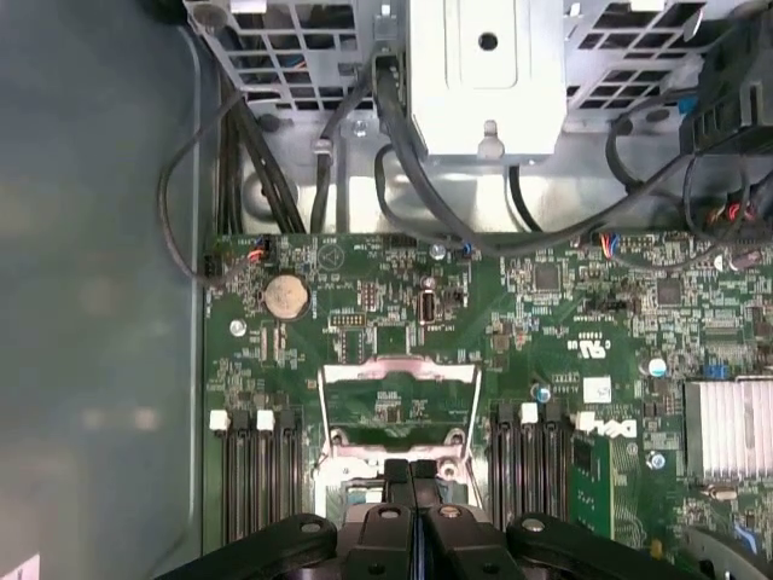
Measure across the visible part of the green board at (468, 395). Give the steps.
True size: about 22.4 cm
Opposite edges: (205, 391), (683, 400)
Size in the image = sqrt((683 - 205)^2 + (400 - 391)^2) = 478 px
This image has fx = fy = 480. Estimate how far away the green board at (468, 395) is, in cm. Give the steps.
Depth = focal length * true size / size in the image = 480 * 22.4 / 478 = 22.5 cm
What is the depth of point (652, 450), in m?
0.22
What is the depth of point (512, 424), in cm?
21.7
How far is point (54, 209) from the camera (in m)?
0.12
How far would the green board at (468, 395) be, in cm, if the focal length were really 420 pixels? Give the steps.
Depth = focal length * true size / size in the image = 420 * 22.4 / 478 = 19.7 cm
